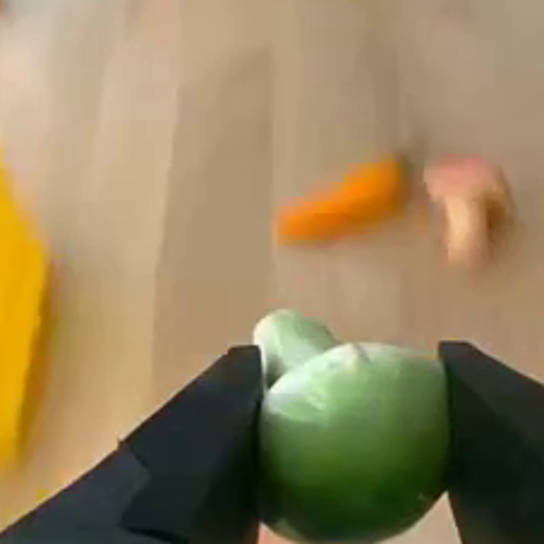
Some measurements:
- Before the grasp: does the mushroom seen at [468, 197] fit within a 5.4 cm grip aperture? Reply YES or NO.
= YES
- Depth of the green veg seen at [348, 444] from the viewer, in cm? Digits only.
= 9.1
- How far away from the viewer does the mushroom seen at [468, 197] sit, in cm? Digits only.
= 25.2
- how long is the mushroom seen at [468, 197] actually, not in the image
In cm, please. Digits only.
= 3.4
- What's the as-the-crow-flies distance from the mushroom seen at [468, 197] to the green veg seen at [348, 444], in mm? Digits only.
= 175
